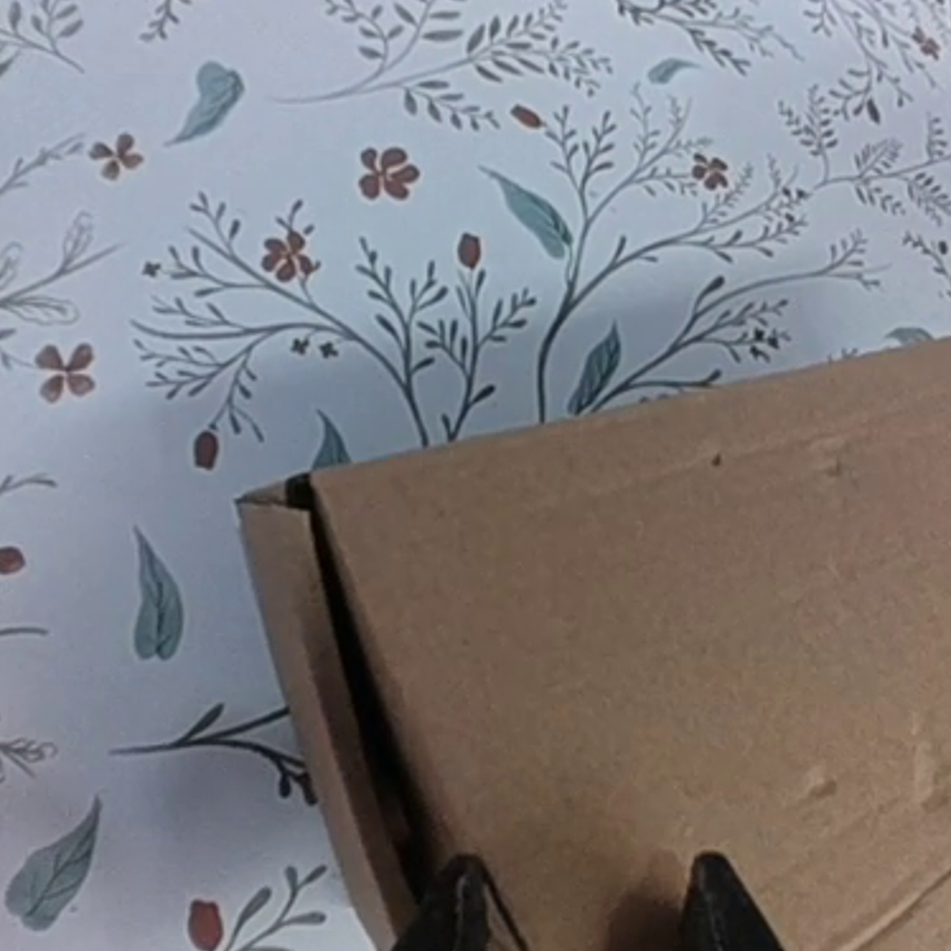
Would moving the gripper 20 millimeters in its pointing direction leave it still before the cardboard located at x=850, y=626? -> yes
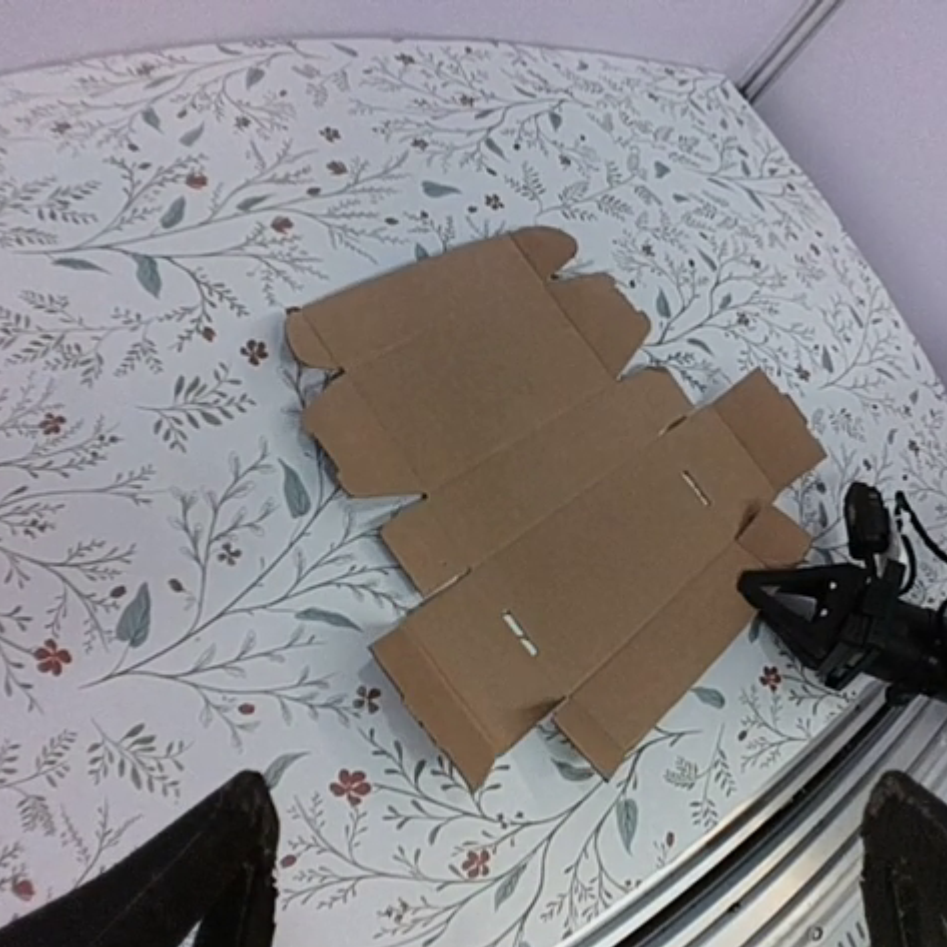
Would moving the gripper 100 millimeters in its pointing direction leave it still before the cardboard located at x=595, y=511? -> yes
